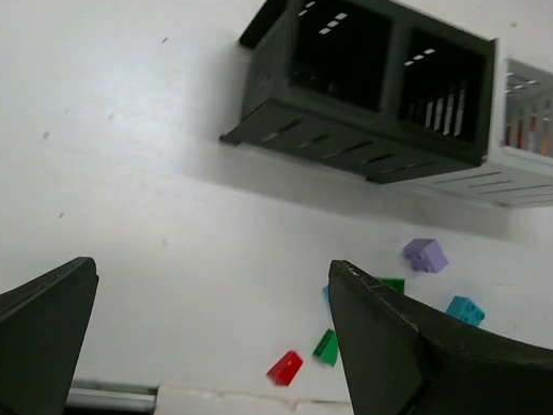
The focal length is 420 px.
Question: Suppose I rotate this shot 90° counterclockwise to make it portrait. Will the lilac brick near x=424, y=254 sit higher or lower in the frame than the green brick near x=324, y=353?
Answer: Higher.

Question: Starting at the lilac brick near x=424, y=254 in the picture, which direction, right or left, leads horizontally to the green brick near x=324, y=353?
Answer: Left.

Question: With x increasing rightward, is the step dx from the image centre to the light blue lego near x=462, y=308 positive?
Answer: Yes.

